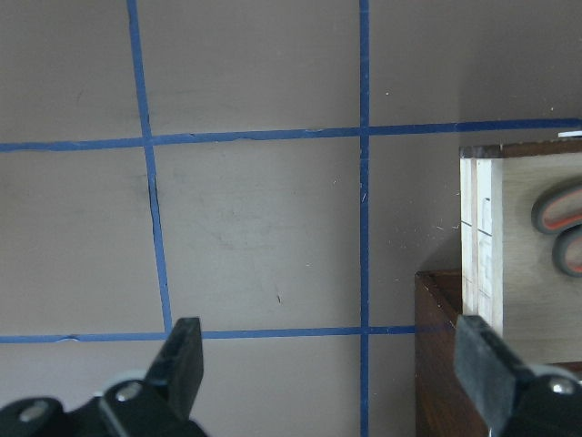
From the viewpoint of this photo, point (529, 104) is forty-five centimetres away.
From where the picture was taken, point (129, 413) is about nine centimetres away.
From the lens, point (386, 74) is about forty-five centimetres away.
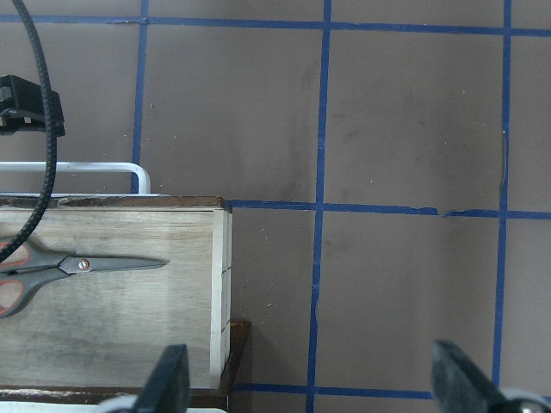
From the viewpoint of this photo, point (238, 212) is fifty-two centimetres away.
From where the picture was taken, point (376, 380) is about fifty-two centimetres away.
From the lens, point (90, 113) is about fifty-three centimetres away.
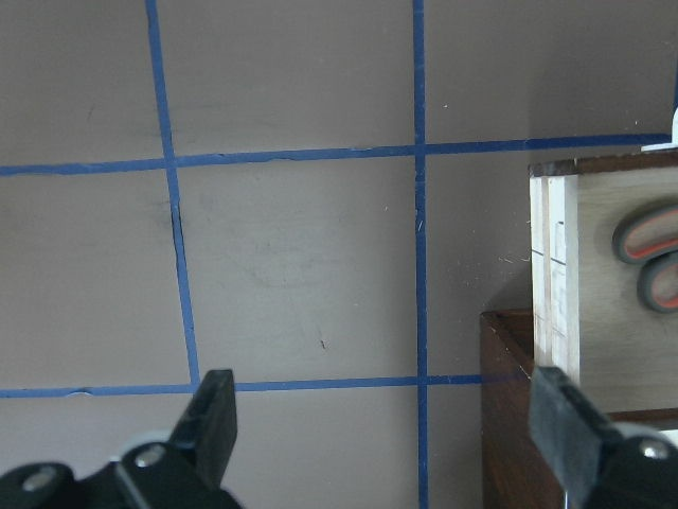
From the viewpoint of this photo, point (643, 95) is forty-five centimetres away.
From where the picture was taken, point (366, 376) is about fifty-two centimetres away.
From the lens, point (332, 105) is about forty-six centimetres away.
